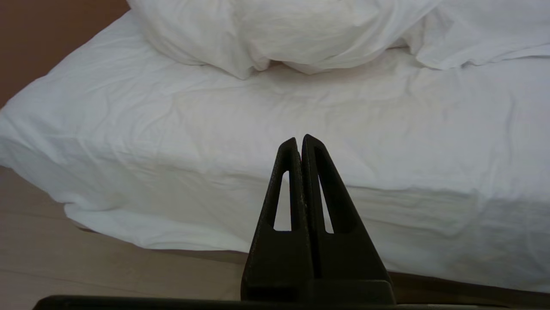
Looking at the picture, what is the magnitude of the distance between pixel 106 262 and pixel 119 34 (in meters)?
0.696

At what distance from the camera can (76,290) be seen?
34.22 inches

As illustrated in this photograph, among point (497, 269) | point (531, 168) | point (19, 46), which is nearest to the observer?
point (531, 168)

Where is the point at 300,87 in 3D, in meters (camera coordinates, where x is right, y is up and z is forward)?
(0.050, 0.142, 0.559)

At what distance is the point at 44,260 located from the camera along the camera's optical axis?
36.31 inches

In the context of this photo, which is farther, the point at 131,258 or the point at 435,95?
the point at 131,258

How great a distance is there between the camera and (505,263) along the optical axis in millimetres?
479

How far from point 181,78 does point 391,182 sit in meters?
0.455

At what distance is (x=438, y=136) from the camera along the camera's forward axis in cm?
45.9

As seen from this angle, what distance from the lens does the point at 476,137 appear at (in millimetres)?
456

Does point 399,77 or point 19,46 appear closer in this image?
point 399,77

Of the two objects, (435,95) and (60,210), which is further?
(60,210)

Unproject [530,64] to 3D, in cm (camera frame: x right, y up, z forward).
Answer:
(53.9, 20.0, 59.1)

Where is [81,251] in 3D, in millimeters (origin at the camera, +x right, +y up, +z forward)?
(-645, -309, 935)

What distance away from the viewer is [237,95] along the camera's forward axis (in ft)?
1.789

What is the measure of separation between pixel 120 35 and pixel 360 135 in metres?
0.681

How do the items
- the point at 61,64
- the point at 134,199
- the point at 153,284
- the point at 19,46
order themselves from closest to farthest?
the point at 134,199
the point at 61,64
the point at 153,284
the point at 19,46

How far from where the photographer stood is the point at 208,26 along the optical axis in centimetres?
53.9

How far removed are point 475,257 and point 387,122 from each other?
27.7cm

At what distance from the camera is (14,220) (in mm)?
1027

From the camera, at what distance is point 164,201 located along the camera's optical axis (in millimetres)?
570

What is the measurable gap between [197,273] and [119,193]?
1.343 feet

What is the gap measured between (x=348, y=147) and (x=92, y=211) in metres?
0.599
